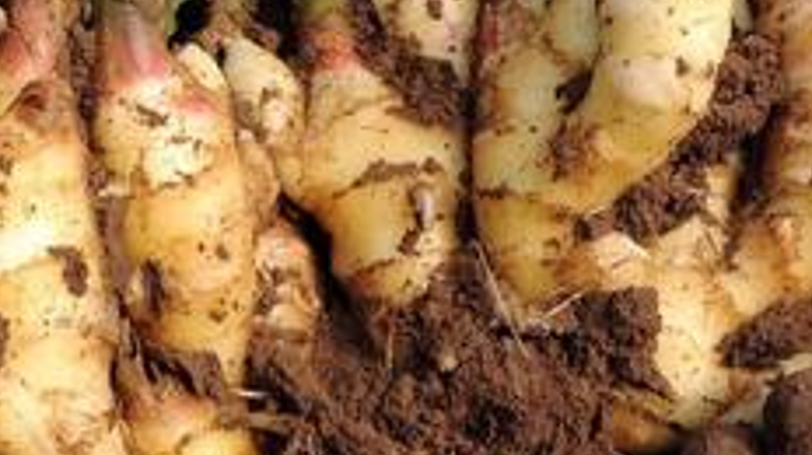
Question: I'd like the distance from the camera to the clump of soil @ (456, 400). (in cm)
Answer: Approximately 70.5cm

